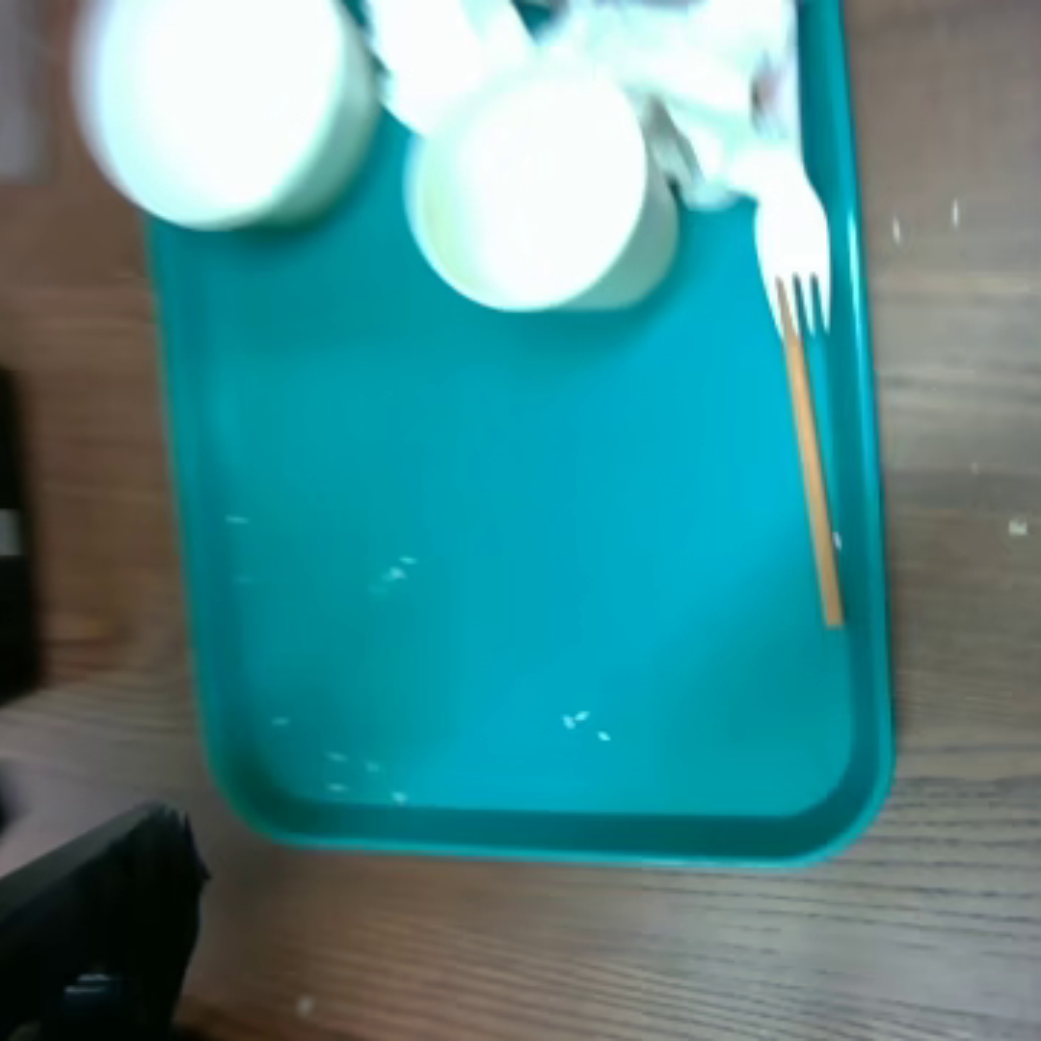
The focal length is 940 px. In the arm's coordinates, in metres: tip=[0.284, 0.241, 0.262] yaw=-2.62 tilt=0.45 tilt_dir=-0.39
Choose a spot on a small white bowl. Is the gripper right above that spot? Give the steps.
Small white bowl: at (226, 91)
Going straight down, the gripper lands at: (841, 562)
Gap right in the picture ≈ -0.249 m
Gap up in the picture ≈ 0.186 m
Picture right, in the arm's axes = (cos(yaw), sin(yaw)) = (cos(-2.62), sin(-2.62)) = (-0.867, -0.498)
Picture up, in the arm's axes = (-sin(yaw), cos(yaw)) = (0.498, -0.867)
Move = gap right * picture right + gap up * picture up = -0.249 * (-0.867, -0.498) + 0.186 * (0.498, -0.867) = (0.309, -0.037) m
Goal = tip + move = (0.284, 0.241) + (0.309, -0.037) = (0.593, 0.204) m
Distance to move = sqrt(0.309^2 + (-0.037)^2) = 0.311 m
Lined up (within 0.02 m)? 0.311 >= 0.02, so no
